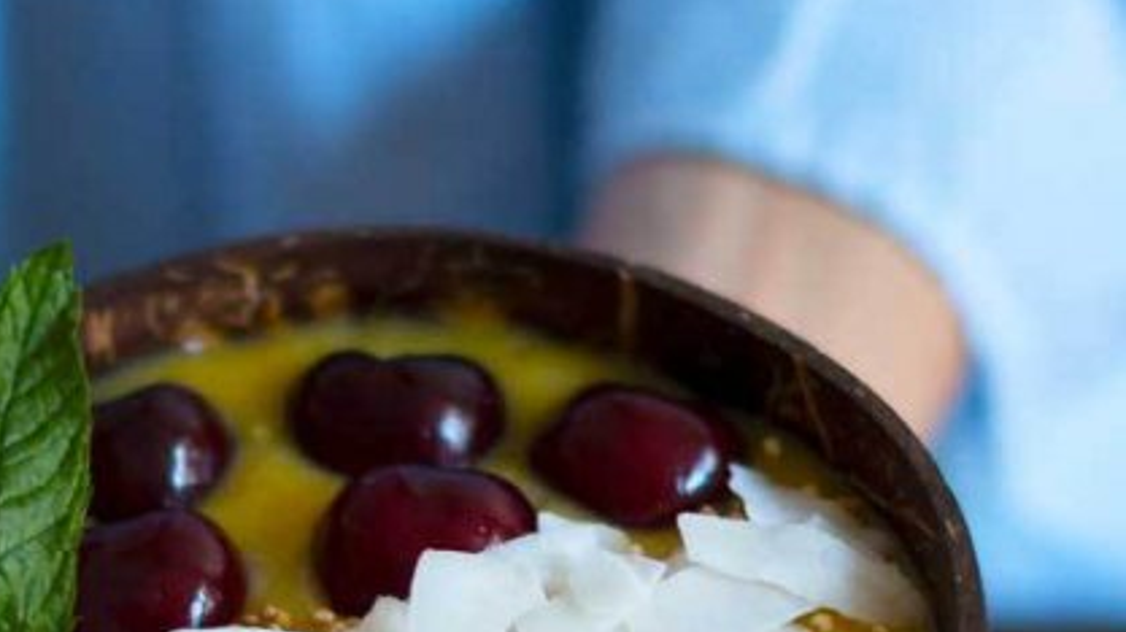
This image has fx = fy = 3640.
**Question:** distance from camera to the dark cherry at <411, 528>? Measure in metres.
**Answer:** ~0.433 metres.

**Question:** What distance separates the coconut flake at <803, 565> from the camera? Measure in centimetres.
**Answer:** ~43.1 centimetres.

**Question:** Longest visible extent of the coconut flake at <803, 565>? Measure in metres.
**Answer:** ~0.030 metres.

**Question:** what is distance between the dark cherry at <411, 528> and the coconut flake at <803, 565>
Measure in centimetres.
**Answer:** ~4.7 centimetres.

